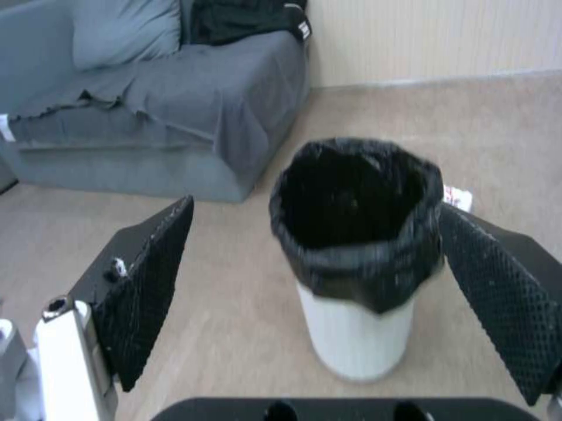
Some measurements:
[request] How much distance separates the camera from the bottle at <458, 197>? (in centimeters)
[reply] It's about 68.3 centimeters away.
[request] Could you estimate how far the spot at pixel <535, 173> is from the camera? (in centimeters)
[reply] 74.0 centimeters.
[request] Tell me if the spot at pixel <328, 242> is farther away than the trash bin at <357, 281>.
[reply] Yes.
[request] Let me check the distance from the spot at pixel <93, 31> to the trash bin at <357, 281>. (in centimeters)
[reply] Roughly 157.3 centimeters.
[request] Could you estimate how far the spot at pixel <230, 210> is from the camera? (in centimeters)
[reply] 93.3 centimeters from the camera.
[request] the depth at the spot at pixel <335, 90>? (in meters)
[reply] Around 1.364 meters.
